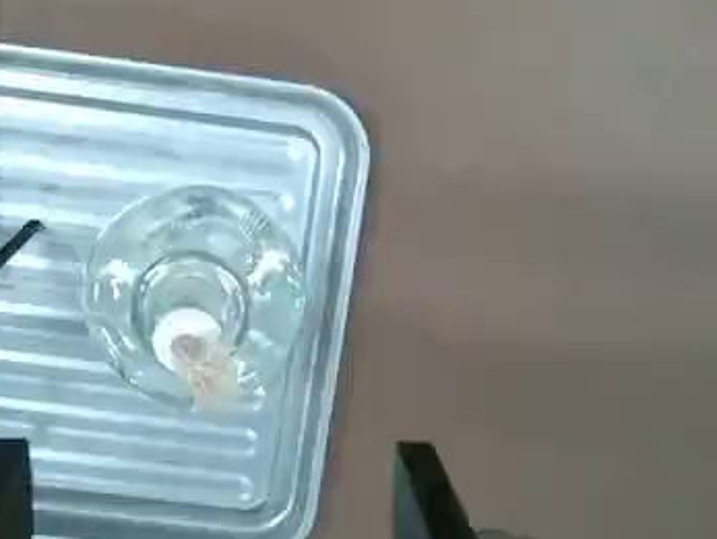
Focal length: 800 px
Q1. i need the depth for the point at (573, 135)
I need it in cm.
A1. The depth is 33.2 cm.

Q2. If you measured straight from the point at (381, 283) to the point at (253, 267) with a ruler, what would you get (cm)?
A2. Straight line: 5.3 cm.

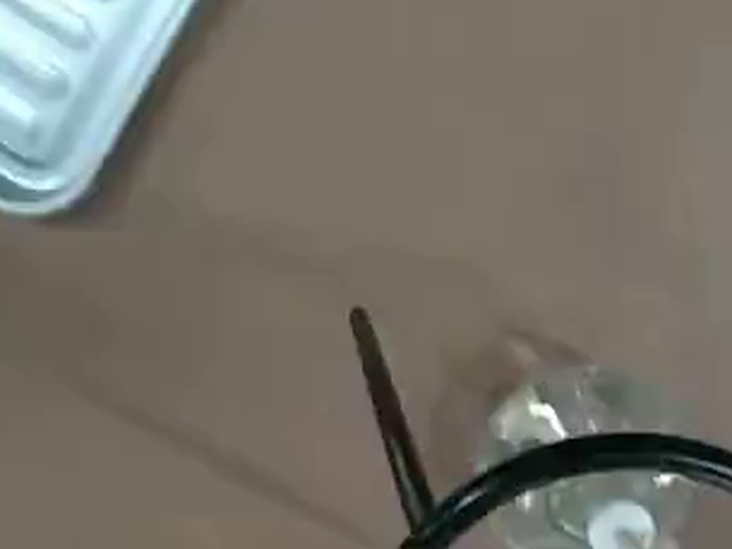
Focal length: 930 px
Q3. i need the depth for the point at (140, 257)
I need it in cm.
A3. The depth is 35.9 cm.

Q4. If you measured straight from the point at (385, 207) to the point at (114, 192) with a ruler, what would you get (cm)?
A4. Straight line: 10.1 cm.

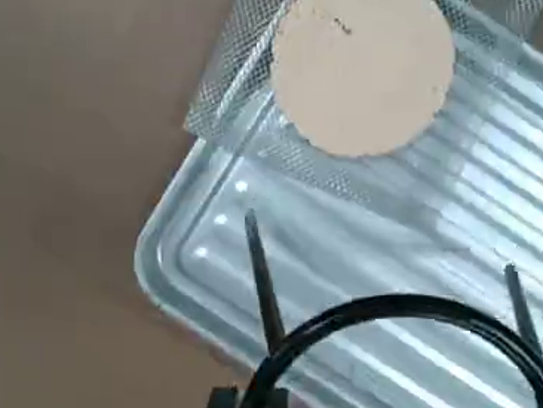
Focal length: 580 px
Q5. i need the depth for the point at (203, 192)
I need it in cm.
A5. The depth is 28.7 cm.

Q6. If you measured straight from the point at (140, 324) to the point at (203, 192) with a ruler, what would you get (cm)?
A6. Straight line: 8.0 cm.

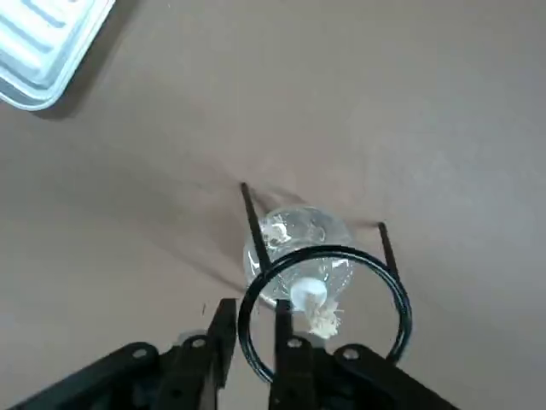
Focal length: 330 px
Q7. i need the depth for the point at (261, 155)
I need it in cm.
A7. The depth is 25.8 cm.

Q8. If you measured straight from the point at (93, 196) to the point at (424, 130) with a ruler, what would you get (cm)?
A8. Straight line: 26.6 cm.

